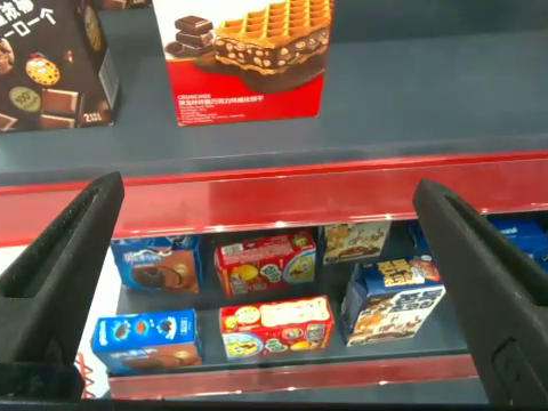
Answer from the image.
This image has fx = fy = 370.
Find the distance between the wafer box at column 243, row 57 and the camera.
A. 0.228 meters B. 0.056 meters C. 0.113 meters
A
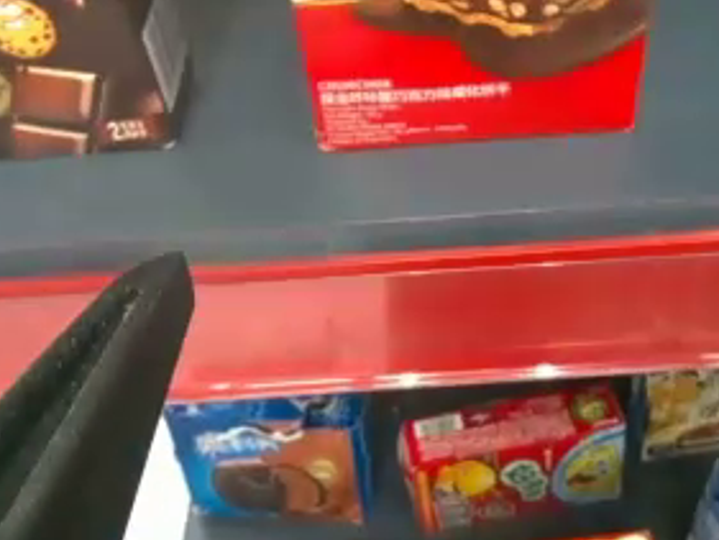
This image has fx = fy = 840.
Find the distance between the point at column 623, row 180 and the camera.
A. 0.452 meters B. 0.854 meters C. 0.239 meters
C
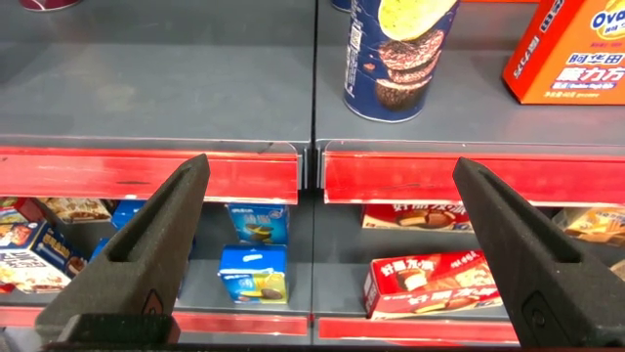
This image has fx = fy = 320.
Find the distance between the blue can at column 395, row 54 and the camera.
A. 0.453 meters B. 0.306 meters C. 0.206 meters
C
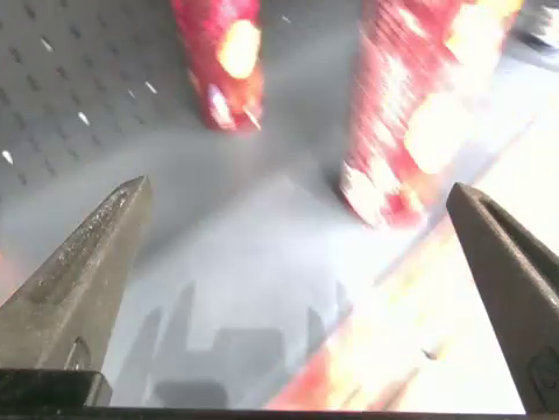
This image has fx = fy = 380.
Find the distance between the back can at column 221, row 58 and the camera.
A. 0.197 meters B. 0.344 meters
B
